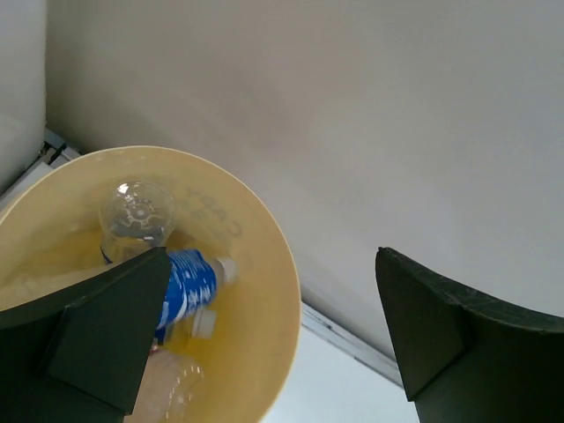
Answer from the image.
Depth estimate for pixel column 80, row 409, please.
8.6 cm, roughly.

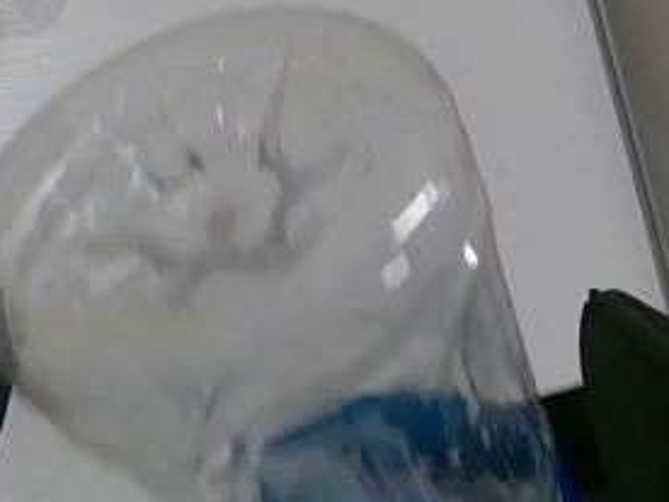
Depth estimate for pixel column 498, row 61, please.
64.1 cm, roughly.

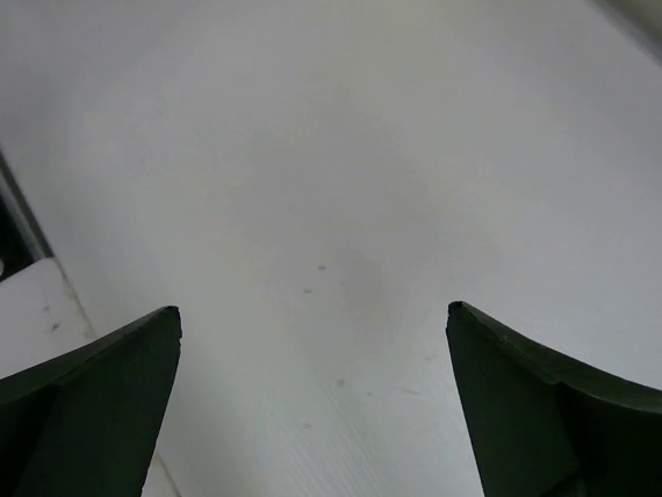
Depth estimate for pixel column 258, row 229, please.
45.1 cm, roughly.

